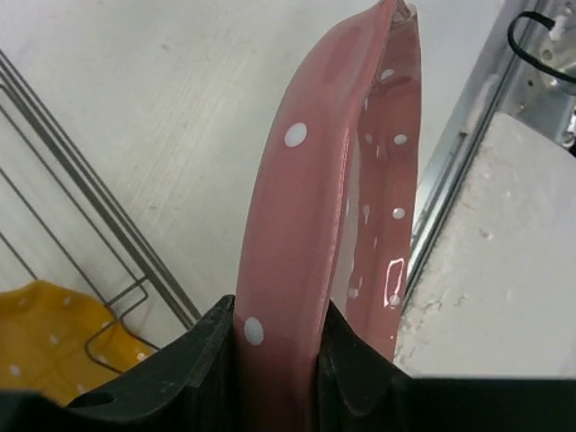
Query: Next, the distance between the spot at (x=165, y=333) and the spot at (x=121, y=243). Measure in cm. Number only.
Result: 8.4
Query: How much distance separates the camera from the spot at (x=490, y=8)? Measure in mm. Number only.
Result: 514
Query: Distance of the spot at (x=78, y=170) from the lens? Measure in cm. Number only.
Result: 41.8
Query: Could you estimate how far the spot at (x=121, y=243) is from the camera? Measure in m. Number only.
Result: 0.416
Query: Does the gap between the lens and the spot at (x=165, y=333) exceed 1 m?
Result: No.
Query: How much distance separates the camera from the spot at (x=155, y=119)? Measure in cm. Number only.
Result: 43.4
